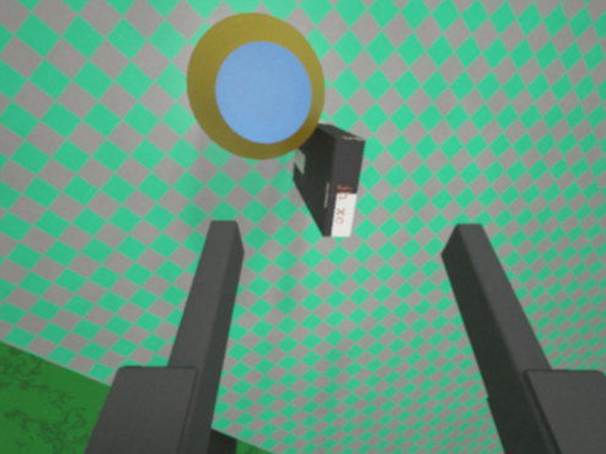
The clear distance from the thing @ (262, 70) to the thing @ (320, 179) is 0.6 cm.
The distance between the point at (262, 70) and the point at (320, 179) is 7.0 cm.
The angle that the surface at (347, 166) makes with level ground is 0°.
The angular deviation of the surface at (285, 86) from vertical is 90°.
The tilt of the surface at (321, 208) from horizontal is 88°.
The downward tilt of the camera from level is 64°.
